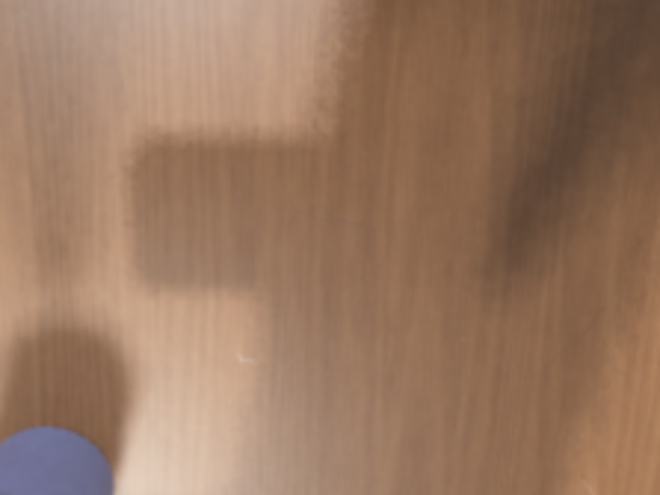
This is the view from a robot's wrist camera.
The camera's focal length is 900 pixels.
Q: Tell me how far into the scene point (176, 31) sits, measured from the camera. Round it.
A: 18 cm.
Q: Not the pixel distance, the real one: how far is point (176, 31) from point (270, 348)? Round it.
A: 7 cm.
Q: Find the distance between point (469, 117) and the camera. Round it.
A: 19 cm.
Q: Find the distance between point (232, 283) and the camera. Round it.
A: 19 cm.
